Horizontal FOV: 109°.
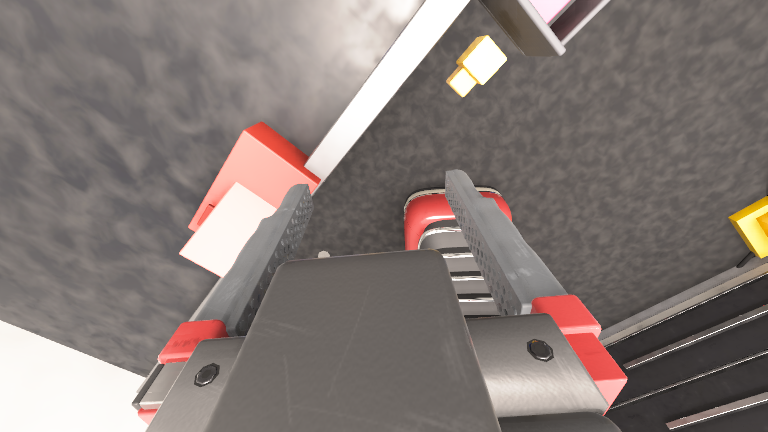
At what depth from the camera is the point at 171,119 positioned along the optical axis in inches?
12.75

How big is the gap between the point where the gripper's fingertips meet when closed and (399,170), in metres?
1.113

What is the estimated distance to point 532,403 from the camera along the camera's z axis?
4.7cm

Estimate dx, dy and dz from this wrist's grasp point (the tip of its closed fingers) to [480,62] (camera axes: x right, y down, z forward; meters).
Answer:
(0.087, -0.117, 0.073)

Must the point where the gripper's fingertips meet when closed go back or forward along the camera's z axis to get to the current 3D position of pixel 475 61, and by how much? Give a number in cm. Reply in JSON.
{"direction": "forward", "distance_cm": 7.2}

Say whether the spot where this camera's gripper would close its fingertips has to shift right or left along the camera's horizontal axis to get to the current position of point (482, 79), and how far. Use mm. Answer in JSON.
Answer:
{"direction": "right", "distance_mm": 92}

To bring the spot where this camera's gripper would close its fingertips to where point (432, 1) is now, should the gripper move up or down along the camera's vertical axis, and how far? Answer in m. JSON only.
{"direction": "up", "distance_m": 0.165}

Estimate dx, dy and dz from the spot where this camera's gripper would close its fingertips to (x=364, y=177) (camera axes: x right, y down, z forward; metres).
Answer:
(-0.087, -0.163, 1.119)

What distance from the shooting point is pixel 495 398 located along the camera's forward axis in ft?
0.158

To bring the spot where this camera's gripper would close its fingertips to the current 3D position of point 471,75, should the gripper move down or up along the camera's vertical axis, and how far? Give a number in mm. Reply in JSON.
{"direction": "up", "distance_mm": 112}

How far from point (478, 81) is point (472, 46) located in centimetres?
3.1

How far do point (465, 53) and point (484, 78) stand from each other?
32mm

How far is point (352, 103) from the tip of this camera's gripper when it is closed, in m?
0.149

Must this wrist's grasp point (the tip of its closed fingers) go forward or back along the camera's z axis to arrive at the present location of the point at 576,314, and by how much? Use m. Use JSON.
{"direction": "back", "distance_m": 0.097}

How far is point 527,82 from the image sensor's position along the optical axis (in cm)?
105.8

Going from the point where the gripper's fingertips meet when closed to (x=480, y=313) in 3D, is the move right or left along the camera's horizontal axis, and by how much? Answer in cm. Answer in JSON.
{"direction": "right", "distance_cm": 33.5}

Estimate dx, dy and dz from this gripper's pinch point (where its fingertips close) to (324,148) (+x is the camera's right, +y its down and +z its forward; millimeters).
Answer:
(-61, -58, 134)

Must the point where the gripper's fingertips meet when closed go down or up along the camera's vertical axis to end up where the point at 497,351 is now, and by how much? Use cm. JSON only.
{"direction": "down", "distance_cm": 4.3}

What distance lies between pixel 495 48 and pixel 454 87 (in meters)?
0.043

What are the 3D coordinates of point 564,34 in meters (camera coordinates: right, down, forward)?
(0.144, -0.145, 0.221)
